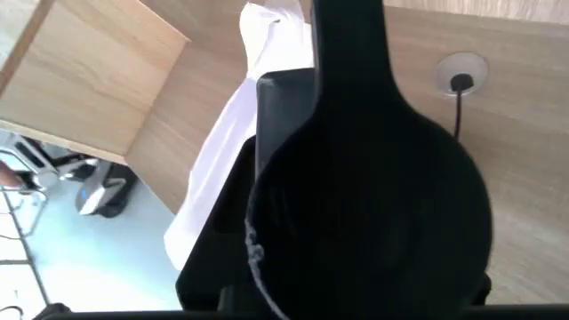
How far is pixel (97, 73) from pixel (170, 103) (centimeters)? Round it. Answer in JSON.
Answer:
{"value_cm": 15}
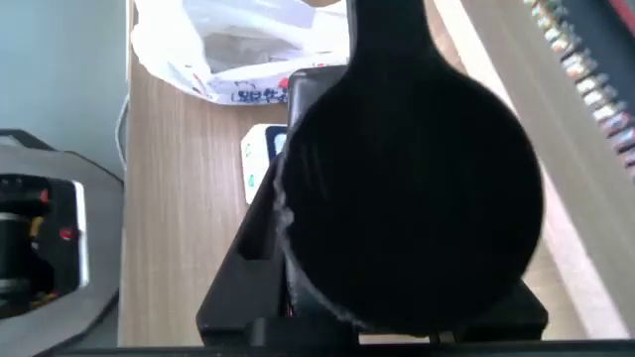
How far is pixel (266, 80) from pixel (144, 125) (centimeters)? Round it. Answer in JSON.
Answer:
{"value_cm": 16}
